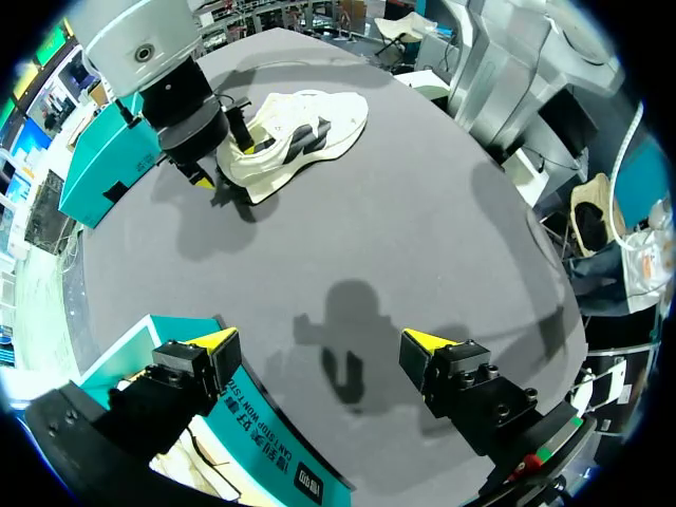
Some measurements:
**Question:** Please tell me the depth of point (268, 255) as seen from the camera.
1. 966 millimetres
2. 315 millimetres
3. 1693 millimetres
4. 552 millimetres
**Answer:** 2

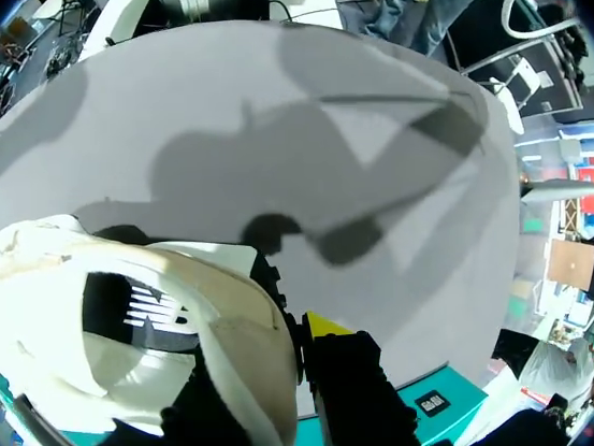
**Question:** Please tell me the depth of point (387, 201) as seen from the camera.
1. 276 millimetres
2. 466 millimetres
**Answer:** 1

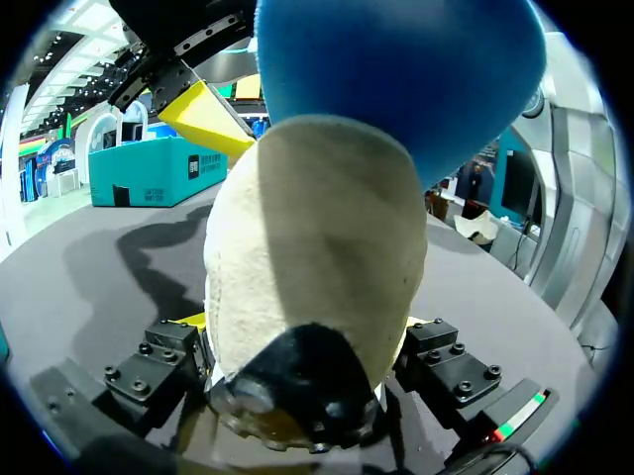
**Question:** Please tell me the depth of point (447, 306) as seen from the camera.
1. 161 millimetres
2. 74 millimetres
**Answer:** 1

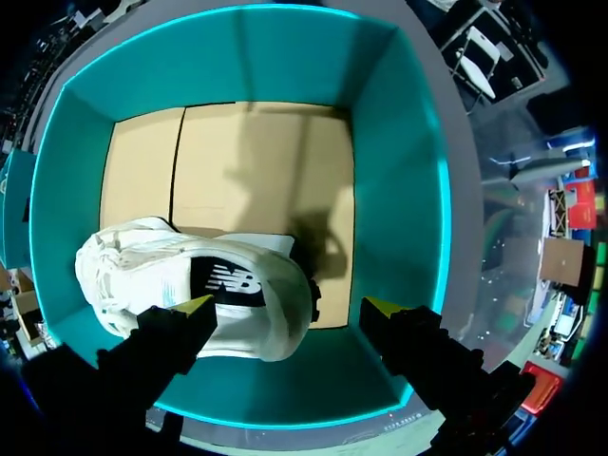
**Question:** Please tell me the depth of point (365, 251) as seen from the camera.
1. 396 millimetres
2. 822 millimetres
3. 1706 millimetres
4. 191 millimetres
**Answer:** 4

